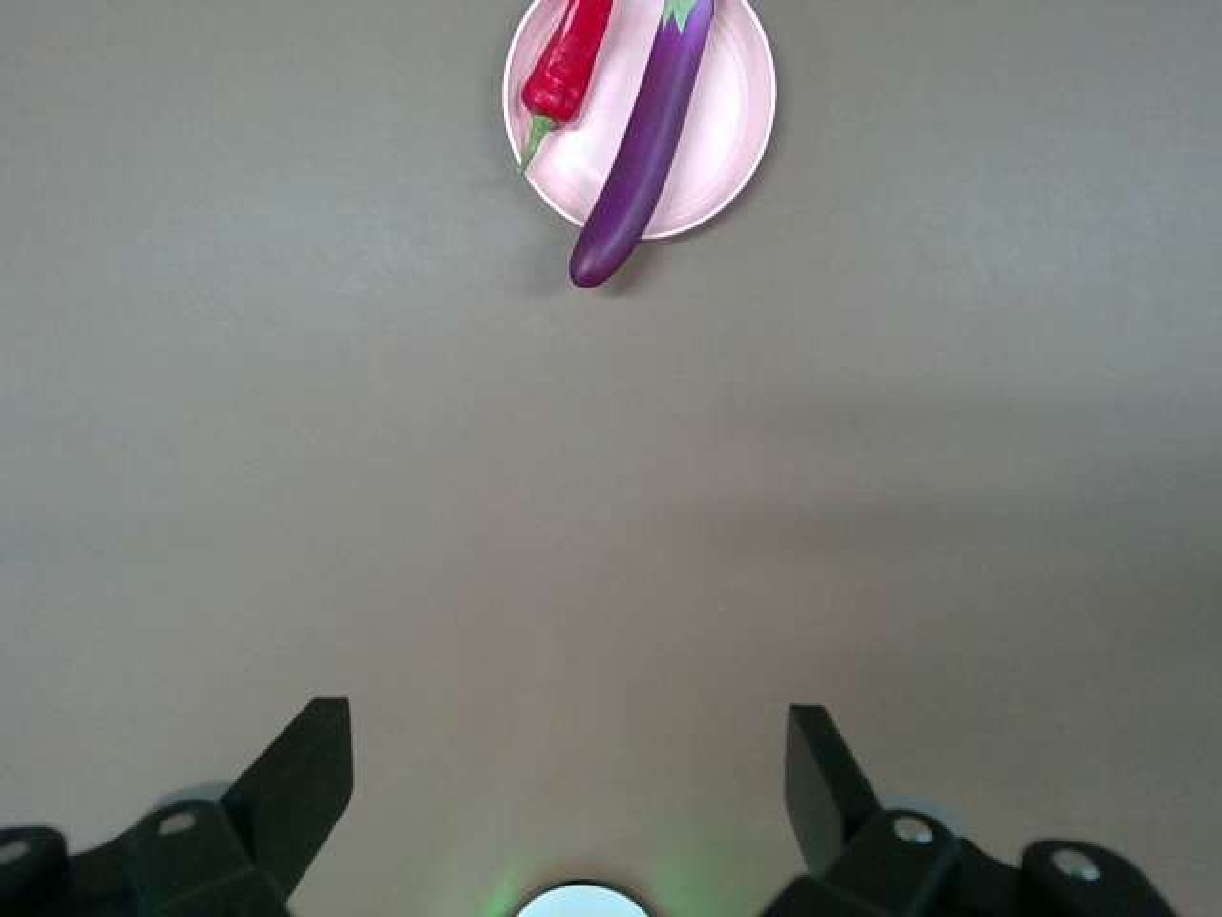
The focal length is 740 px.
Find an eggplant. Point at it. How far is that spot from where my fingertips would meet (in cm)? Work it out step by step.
Where the fingertips would meet: at (570, 746), depth ≈ 16.4 cm
Eggplant: at (625, 205), depth ≈ 51.5 cm
Ahead = object depth − fingertip depth = 51.5 − 16.4 = 35.1 cm
Right of the fingertips ≈ 1.6 cm
Down from the fingertips ≈ -24.4 cm
Distance = √(ahead² + right² + down²) = √(35.1² + 1.6² + (-24.4)²) = 42.8 cm
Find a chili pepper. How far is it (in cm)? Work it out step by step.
Position in the image: (554, 94)
Edges: (532, 73), (585, 94)
Span in pixels = √((585 − 532)² + (94 − 73)²) = 57 px
True span ≈ 4.0 cm
Distance = focal length × true span / span in pixels = 740 × 4.0 / 57 = 51.9 cm
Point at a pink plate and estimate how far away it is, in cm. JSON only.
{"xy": [732, 113], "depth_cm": 55.2}
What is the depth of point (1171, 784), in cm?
66.9
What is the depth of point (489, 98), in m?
0.56
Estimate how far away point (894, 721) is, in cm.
66.0
